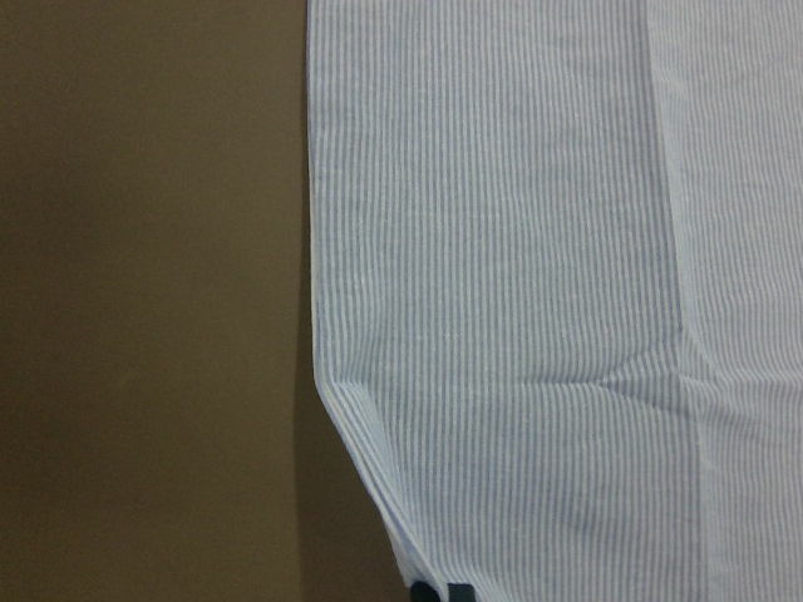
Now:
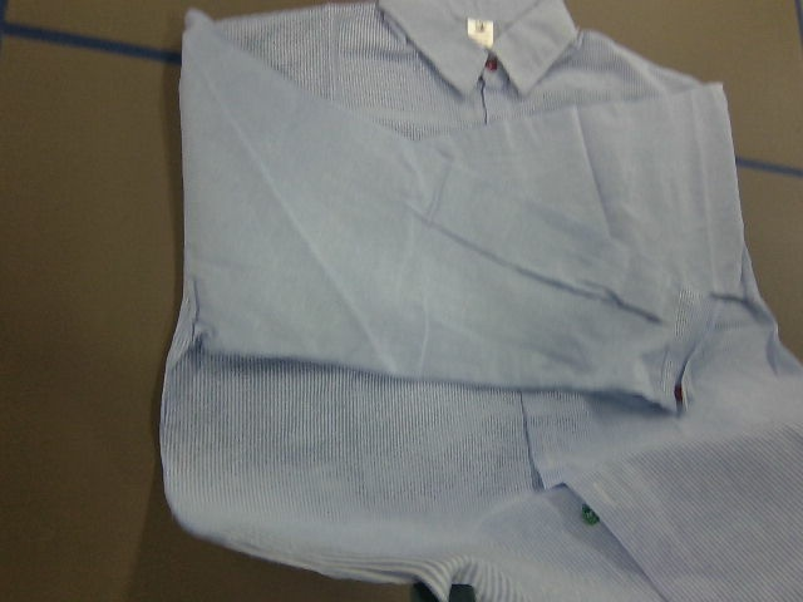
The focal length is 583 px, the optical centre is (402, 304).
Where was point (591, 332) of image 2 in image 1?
out of view
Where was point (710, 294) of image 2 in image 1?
out of view
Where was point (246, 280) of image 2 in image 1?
out of view
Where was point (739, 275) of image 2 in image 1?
out of view
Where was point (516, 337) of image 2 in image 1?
out of view
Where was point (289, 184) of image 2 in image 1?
out of view
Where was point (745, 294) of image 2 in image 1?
out of view
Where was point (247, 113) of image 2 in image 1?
out of view
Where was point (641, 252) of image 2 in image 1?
out of view
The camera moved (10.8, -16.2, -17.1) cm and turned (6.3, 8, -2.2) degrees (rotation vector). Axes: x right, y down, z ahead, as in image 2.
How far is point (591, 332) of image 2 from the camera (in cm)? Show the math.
In image 1: out of view, so can't triangulate
Depth by eye ≈ 46.7 cm
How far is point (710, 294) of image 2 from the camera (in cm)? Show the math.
In image 1: out of view, so can't triangulate
Depth by eye ≈ 51.9 cm
